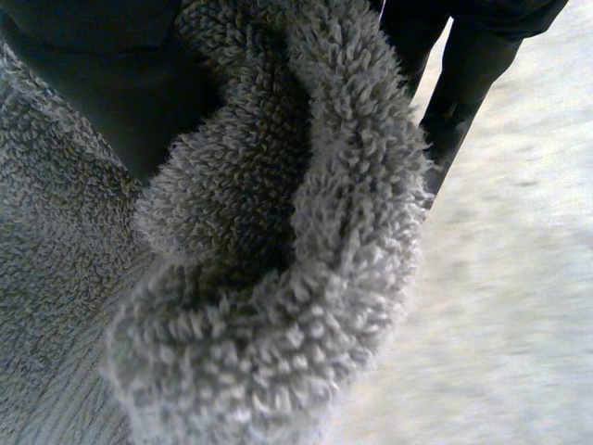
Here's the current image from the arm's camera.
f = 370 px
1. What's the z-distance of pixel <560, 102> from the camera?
596 mm
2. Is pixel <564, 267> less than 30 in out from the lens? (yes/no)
Yes
